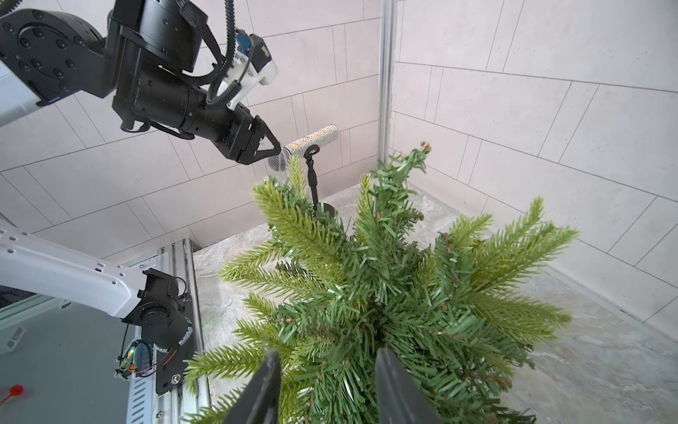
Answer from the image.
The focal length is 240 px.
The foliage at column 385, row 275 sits 9 centimetres from the gripper's fingertips.
